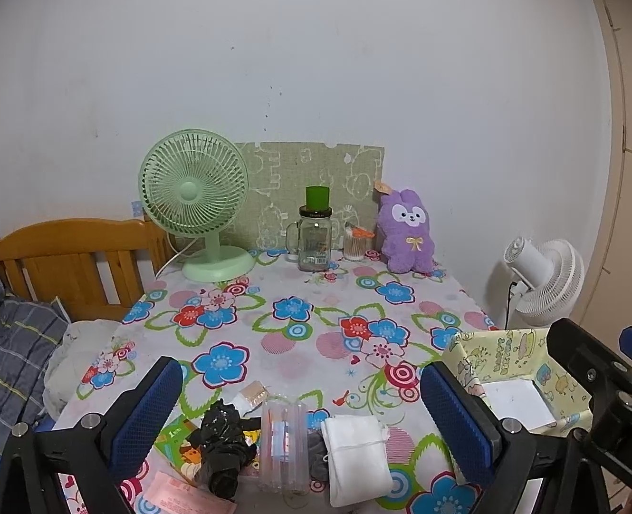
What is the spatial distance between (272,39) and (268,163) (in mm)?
331

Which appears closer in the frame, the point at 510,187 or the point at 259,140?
the point at 259,140

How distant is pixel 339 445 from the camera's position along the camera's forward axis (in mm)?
219

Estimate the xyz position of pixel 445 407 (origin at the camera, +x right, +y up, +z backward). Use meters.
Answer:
(0.046, -0.051, -0.084)

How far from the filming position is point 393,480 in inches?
8.95

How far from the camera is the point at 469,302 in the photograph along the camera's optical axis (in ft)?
1.832

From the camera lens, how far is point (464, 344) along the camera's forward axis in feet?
1.003

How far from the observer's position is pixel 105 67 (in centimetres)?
51.7

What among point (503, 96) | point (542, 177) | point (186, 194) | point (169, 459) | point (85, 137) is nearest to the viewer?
point (169, 459)

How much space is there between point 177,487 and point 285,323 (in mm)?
320

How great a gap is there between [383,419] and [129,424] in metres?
0.316

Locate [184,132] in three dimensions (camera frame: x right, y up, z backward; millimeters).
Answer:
(-229, 224, -448)

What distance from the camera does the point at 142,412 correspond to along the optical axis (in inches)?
2.71

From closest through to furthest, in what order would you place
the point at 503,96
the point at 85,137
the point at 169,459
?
the point at 169,459, the point at 85,137, the point at 503,96

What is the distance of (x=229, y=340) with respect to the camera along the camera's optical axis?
43.0 centimetres

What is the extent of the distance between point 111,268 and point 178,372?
838 mm

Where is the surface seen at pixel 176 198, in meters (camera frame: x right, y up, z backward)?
(-0.250, 0.110, -0.480)

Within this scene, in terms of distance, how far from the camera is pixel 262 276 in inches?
25.13

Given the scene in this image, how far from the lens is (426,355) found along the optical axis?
40.8 cm

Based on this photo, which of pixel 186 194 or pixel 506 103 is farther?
pixel 506 103

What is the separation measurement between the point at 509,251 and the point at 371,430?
29.59 inches

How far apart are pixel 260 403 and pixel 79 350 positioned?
473mm

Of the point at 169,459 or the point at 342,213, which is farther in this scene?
the point at 342,213
